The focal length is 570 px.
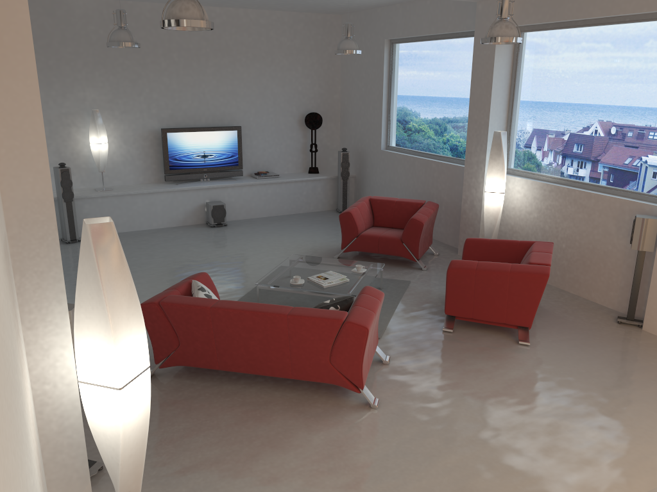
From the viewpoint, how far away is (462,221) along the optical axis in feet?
25.8

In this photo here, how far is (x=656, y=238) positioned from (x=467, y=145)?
2.80m

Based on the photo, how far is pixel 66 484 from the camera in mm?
2889

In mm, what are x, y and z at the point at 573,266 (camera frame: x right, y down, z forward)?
(2814, 232, 6524)

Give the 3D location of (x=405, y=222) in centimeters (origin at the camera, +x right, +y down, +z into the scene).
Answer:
(107, -32, 789)

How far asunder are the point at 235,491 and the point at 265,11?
8473 mm

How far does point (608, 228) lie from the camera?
6065 millimetres

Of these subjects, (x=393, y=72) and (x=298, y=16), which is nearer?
(x=393, y=72)

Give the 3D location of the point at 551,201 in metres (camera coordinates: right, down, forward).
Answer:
(2.62, -0.52, 6.70)

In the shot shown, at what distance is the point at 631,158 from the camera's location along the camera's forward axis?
588 cm

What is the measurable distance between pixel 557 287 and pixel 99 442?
18.4 feet

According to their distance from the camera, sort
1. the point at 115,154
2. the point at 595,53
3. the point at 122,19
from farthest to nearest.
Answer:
the point at 115,154, the point at 122,19, the point at 595,53

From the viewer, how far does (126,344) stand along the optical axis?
8.21ft

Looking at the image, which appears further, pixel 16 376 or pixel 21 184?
pixel 21 184

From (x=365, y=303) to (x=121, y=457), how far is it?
7.32ft

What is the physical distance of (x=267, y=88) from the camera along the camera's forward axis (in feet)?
33.3

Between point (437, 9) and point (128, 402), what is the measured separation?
728 centimetres

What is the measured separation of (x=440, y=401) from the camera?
4354 mm

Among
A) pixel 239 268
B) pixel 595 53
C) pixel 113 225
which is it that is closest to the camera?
pixel 113 225

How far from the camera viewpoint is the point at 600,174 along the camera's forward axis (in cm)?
621

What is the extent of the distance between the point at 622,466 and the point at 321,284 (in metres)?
3.15

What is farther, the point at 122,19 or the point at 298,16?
the point at 298,16

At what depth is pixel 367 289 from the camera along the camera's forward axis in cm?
471
